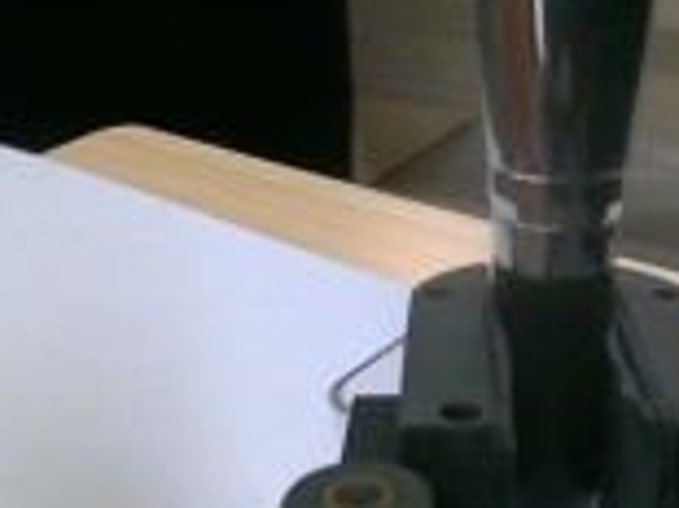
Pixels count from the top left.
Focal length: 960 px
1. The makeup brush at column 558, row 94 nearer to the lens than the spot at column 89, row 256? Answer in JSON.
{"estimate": true}
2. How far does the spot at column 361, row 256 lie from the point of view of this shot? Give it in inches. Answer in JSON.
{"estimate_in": 19.8}
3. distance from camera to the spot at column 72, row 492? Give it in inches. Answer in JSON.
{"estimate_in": 13.3}
